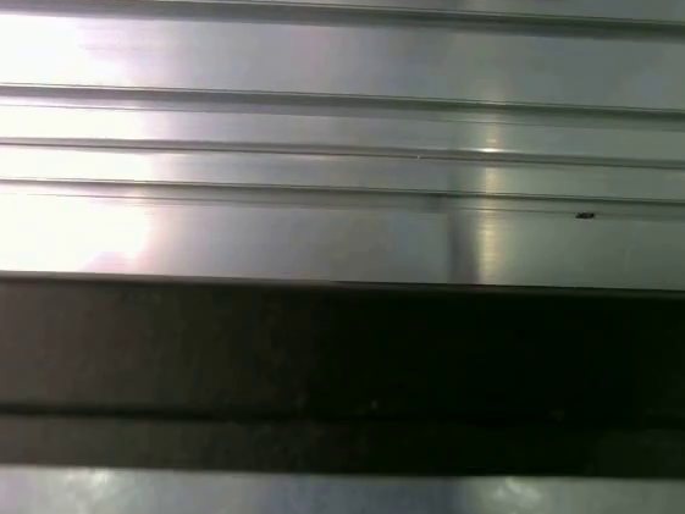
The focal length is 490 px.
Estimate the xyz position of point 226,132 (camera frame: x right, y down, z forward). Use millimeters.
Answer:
(-51, -54, 210)

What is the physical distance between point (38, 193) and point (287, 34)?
5.09 inches

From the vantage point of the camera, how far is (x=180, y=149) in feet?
0.690

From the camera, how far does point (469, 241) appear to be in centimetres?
22.4

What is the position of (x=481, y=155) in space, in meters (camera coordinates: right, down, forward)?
(0.062, -0.046, 0.219)

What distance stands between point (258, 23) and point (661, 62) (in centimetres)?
18.0

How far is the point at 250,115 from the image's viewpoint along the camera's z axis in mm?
210

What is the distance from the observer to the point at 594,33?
8.52 inches

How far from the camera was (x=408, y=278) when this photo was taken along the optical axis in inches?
8.74

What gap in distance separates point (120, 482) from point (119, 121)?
0.151 m

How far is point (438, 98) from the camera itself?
21.3 centimetres

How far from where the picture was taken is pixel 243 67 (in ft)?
0.678

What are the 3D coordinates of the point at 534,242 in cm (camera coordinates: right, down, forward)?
(8.8, -0.7, 22.6)

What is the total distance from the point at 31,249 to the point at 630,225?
0.896ft

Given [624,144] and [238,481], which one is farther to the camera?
[624,144]

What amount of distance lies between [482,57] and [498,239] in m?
0.081

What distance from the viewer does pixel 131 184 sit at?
0.210m

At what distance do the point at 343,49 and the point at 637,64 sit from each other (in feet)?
0.432

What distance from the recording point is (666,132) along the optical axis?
223mm

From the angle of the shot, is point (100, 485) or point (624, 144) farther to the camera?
point (624, 144)
